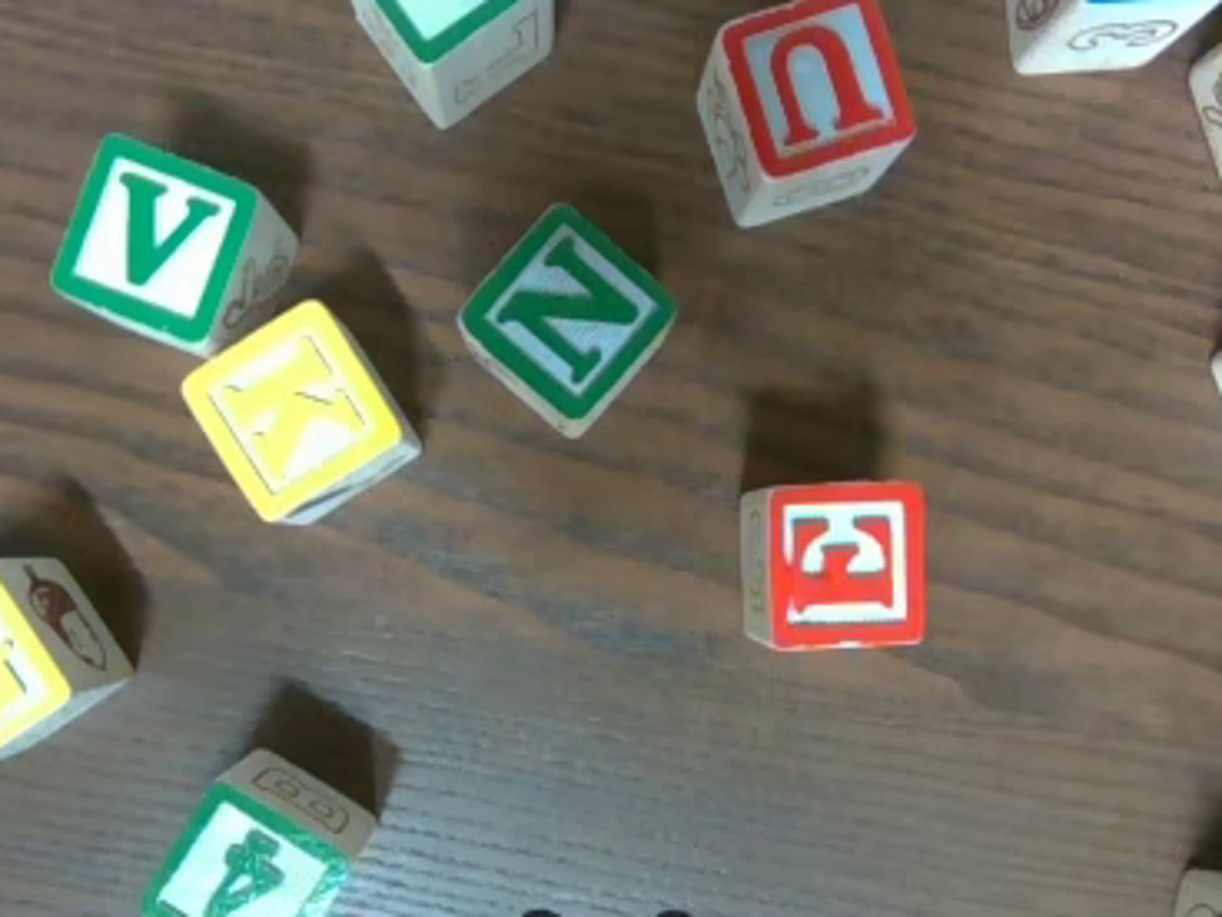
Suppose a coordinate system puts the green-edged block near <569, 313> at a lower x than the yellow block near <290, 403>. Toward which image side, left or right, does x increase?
left
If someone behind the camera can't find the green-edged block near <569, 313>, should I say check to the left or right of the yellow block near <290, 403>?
right
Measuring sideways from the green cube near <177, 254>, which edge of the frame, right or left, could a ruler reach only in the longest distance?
right
